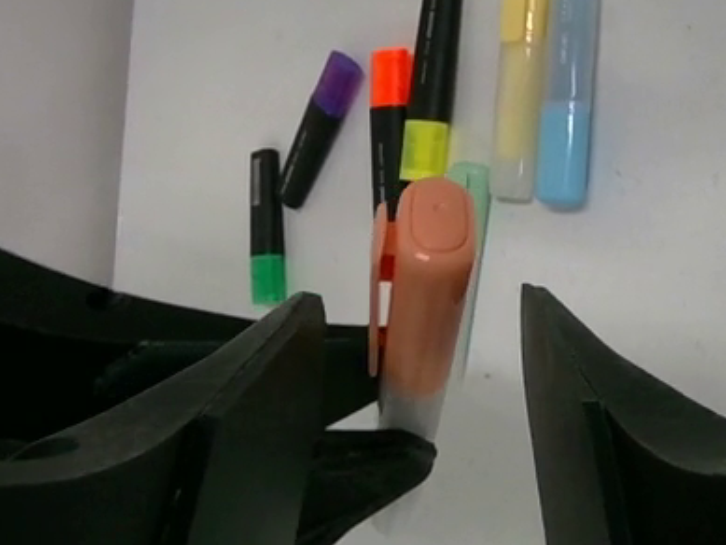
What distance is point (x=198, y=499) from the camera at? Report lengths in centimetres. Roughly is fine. 8
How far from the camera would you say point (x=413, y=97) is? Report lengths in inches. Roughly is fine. 15
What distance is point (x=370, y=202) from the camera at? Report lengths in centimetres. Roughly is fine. 43
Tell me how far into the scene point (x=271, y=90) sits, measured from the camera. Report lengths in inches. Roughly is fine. 20
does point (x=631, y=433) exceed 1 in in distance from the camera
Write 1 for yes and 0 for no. 1
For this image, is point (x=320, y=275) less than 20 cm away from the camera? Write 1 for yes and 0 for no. 0
